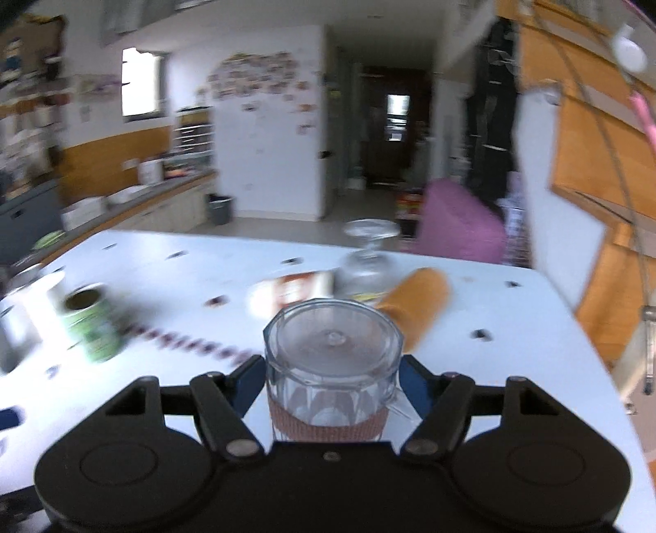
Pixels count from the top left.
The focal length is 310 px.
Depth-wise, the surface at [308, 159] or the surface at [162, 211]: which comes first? the surface at [162, 211]
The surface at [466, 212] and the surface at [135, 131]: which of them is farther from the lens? the surface at [135, 131]
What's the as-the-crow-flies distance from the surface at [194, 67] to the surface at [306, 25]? around 1.17 m
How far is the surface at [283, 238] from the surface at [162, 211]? around 1.02 m
